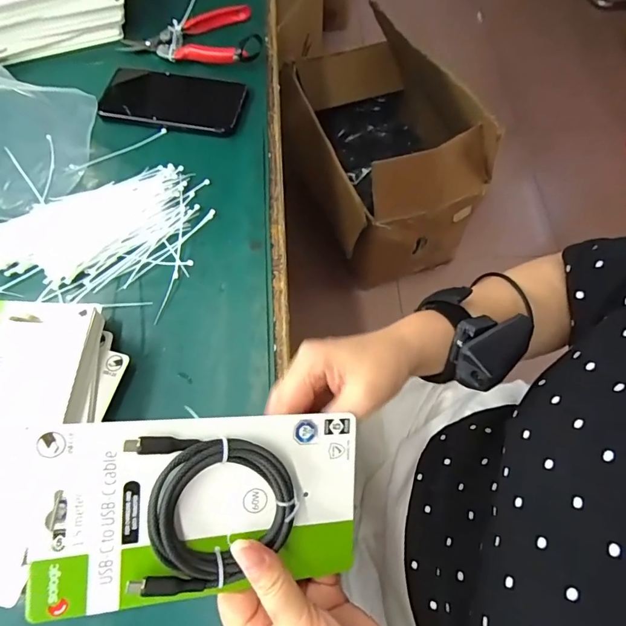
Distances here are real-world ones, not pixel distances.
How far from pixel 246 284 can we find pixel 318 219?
800 millimetres

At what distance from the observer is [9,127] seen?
1.590ft

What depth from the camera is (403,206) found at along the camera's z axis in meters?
0.954

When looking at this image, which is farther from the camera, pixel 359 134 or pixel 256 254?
pixel 359 134

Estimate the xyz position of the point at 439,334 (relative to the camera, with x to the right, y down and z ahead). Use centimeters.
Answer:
(9.5, 1.6, 32.4)

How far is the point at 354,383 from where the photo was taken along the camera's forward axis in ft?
0.944

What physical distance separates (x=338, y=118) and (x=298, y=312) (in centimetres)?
57.9

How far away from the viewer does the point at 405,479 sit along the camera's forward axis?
1.448ft

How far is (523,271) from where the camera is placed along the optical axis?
1.261 ft

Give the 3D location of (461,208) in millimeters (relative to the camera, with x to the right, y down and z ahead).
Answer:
(348, -245, 1013)

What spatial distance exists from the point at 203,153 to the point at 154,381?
0.805ft

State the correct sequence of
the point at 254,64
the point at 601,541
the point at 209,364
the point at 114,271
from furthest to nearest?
1. the point at 254,64
2. the point at 114,271
3. the point at 209,364
4. the point at 601,541

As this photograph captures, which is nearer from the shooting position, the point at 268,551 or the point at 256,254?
the point at 268,551

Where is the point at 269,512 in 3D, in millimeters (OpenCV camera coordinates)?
(-26, 119, 259)

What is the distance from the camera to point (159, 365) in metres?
0.370

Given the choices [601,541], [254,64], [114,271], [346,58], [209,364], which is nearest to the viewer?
[601,541]

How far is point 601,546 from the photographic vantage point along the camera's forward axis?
211 millimetres

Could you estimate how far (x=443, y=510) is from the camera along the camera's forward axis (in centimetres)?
36.7

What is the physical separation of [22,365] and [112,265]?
12.0cm

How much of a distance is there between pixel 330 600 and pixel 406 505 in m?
0.160

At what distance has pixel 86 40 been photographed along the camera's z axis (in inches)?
20.86

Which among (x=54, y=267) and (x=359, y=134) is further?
(x=359, y=134)

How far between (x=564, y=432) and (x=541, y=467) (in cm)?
2.5
